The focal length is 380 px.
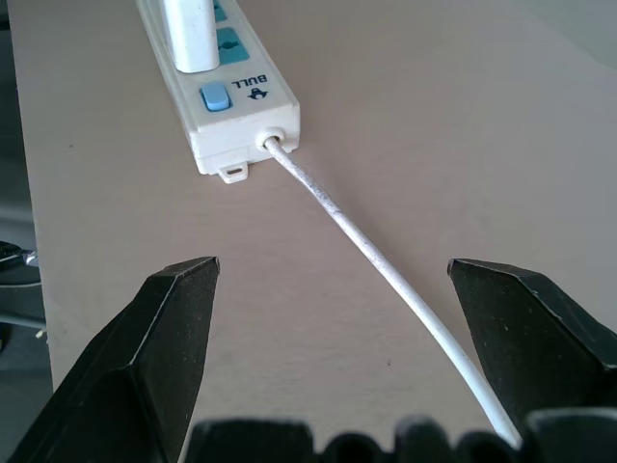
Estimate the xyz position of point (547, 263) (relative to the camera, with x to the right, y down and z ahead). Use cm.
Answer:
(14.2, 1.9, 21.9)

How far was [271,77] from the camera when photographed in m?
0.216

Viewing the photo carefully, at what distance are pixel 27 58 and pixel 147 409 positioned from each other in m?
0.303

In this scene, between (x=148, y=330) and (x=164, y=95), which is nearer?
(x=148, y=330)

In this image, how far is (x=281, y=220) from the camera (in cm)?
21.8

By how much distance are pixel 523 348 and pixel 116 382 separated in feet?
0.239

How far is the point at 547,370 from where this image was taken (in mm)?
67

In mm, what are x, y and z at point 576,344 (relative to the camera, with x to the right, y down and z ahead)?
(45, 19, 62)

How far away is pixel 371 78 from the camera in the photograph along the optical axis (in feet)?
0.946

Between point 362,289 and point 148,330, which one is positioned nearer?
point 148,330

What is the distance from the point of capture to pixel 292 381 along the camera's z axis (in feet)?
0.572

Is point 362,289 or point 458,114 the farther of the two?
point 458,114

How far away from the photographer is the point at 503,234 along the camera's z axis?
227 mm

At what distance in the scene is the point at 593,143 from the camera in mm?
279

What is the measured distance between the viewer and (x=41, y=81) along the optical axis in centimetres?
25.4

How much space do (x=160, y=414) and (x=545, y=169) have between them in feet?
0.930

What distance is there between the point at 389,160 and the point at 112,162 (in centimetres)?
17.2
